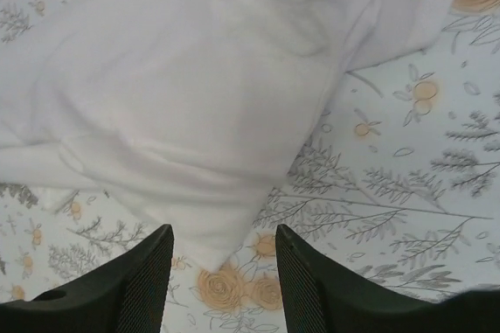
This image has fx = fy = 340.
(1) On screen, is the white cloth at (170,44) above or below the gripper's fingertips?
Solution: above
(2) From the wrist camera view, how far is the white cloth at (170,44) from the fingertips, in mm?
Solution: 168
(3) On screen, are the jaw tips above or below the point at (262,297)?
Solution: above
